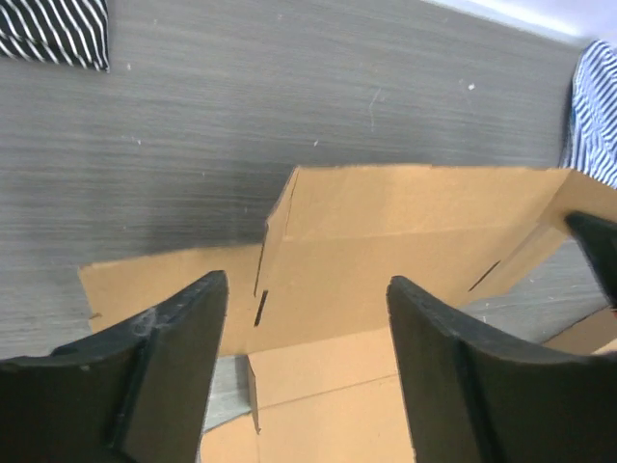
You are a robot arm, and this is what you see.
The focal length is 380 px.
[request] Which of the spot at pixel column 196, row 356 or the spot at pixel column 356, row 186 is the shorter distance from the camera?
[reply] The spot at pixel column 196, row 356.
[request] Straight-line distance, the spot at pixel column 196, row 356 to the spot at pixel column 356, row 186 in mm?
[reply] 160 mm.
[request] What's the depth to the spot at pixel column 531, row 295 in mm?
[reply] 558 mm.
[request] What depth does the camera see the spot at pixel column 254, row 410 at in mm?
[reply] 391 mm.
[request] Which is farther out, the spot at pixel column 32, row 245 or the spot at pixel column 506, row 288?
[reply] The spot at pixel column 506, row 288.
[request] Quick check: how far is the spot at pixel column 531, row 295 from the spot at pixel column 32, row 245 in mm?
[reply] 623 mm.
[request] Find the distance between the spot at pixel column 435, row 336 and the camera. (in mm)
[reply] 92 mm.
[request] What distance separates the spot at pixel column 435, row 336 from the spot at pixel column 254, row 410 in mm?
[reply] 351 mm.
